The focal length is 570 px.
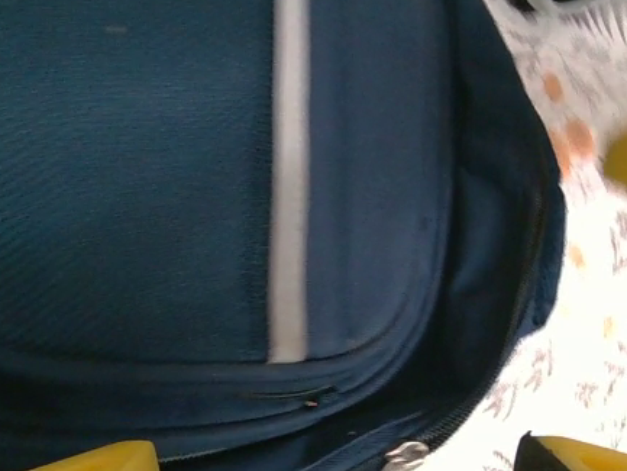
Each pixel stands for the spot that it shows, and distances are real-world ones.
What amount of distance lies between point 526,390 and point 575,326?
0.195 feet

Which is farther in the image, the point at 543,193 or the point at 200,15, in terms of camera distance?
the point at 543,193

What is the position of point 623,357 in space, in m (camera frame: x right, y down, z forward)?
(0.188, 0.074, 0.332)

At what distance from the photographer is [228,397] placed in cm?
15.4

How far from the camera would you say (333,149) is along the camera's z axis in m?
0.185

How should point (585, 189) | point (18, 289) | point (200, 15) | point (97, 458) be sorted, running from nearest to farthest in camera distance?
point (97, 458) → point (18, 289) → point (200, 15) → point (585, 189)

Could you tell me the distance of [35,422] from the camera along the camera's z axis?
0.439 ft

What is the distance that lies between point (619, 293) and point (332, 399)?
0.258 meters

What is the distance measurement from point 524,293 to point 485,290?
1.5 centimetres

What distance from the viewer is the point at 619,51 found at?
439mm

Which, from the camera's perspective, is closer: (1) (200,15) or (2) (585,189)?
(1) (200,15)

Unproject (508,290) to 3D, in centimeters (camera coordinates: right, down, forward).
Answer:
(7.4, 2.1, 21.0)

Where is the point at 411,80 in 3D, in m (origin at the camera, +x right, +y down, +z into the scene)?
(0.038, -0.060, 0.221)

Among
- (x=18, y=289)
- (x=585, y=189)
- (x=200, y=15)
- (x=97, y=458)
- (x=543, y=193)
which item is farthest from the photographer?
(x=585, y=189)

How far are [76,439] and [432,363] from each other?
0.393 ft

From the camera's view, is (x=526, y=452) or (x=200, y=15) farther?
(x=200, y=15)

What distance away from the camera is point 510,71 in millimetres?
253

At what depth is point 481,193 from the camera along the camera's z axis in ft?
0.773

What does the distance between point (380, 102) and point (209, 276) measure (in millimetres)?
94

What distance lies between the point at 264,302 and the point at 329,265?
2.6 centimetres

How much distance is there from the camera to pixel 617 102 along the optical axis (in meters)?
0.416

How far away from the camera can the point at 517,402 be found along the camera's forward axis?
280 millimetres

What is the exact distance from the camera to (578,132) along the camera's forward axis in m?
0.378
